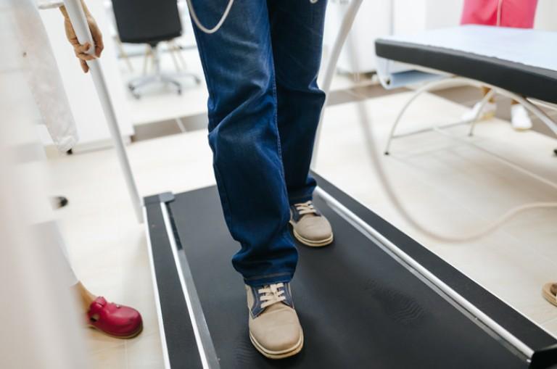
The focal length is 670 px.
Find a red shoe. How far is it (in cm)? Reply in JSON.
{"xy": [114, 319], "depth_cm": 180.2}
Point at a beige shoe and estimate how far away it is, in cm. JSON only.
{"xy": [273, 321], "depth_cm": 157.3}
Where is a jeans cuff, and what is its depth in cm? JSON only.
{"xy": [269, 279], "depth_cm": 160.8}
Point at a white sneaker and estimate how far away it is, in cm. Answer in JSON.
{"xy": [484, 112], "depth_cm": 317.2}
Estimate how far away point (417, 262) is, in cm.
182.8
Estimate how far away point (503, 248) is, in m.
2.068
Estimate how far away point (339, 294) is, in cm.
174.7
